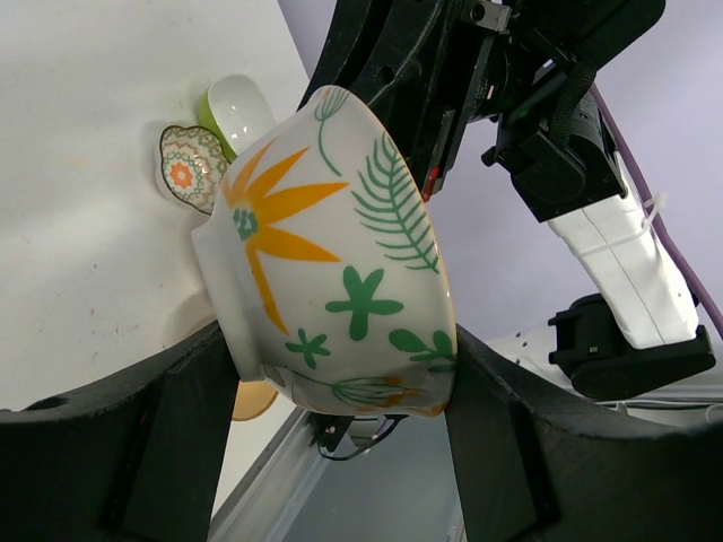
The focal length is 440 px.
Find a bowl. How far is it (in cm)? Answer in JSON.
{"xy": [320, 259], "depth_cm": 11.3}
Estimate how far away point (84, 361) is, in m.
0.382
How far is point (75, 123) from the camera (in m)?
0.406
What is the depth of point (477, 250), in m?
0.805
